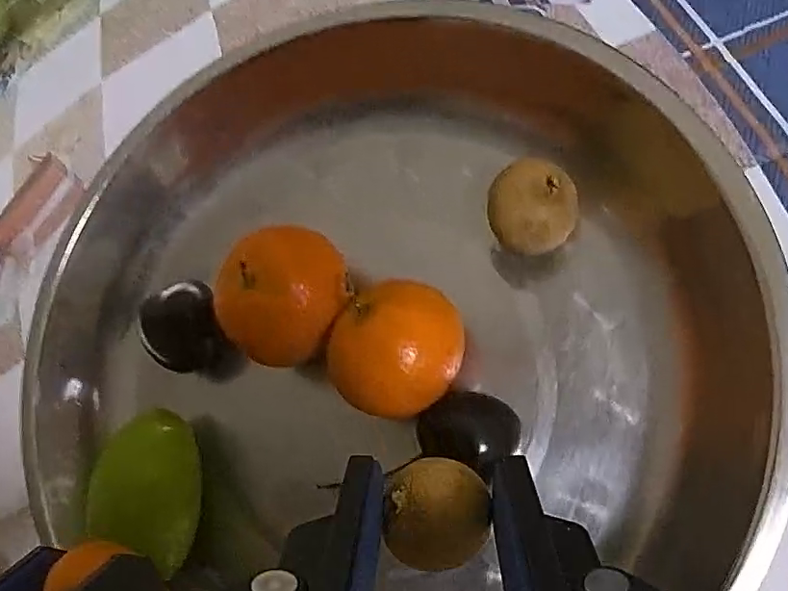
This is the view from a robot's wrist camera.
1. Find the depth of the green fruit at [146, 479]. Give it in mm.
153 mm
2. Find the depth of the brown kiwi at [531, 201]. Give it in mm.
150 mm
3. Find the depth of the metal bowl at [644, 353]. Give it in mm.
153 mm
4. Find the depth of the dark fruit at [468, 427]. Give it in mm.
143 mm
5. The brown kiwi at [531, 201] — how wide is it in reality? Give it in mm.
24 mm
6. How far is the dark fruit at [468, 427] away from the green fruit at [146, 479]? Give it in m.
0.094 m
